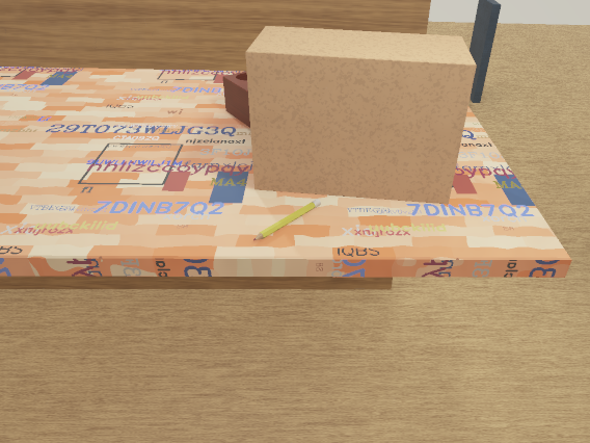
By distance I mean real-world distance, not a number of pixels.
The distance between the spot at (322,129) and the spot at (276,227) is 12.9 cm.
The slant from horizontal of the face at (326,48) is 0°.
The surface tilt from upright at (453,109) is 0°.
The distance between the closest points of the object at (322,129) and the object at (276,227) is 2.0 cm.
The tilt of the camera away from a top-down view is 53°.
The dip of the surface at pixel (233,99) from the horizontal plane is 90°.
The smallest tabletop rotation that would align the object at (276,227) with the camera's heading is 46°.
